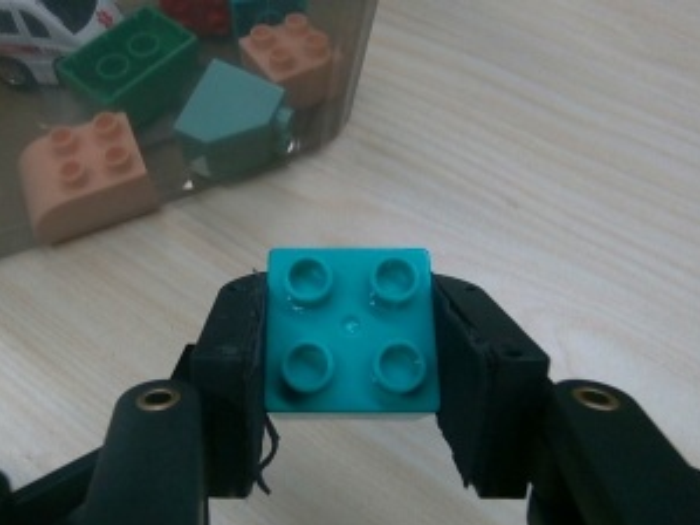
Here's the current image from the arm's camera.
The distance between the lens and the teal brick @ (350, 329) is 95mm.
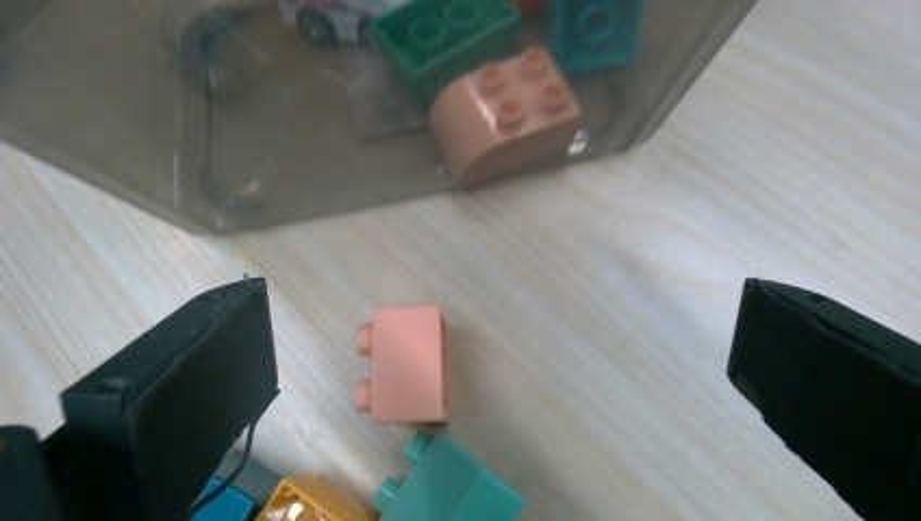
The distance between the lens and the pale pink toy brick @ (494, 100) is 131mm.
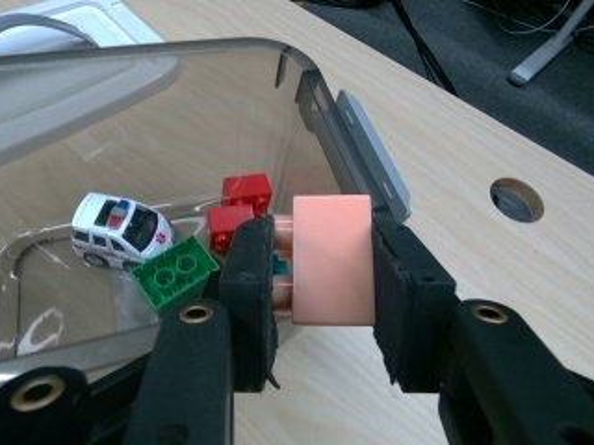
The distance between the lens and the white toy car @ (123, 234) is 255mm.
